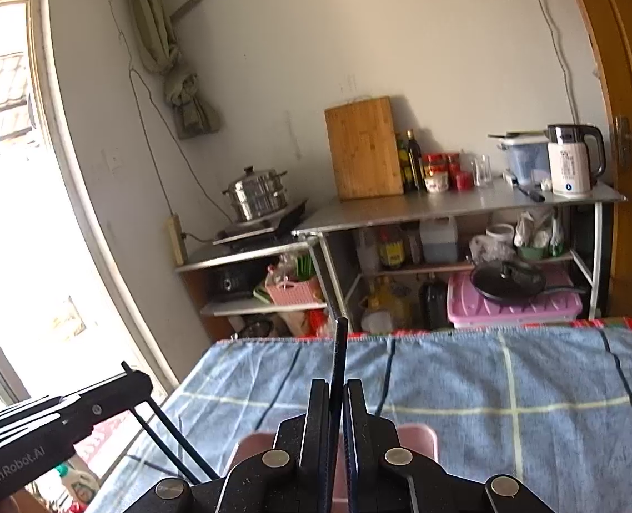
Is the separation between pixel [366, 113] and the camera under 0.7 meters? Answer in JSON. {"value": false}
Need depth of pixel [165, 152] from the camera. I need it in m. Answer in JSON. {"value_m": 1.51}
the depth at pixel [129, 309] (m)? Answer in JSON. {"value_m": 1.34}
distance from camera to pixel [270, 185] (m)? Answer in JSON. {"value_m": 1.43}
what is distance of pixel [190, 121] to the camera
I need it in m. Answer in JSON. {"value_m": 1.61}
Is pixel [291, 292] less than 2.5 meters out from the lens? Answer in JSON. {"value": true}
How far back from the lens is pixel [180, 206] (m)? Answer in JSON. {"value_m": 1.57}
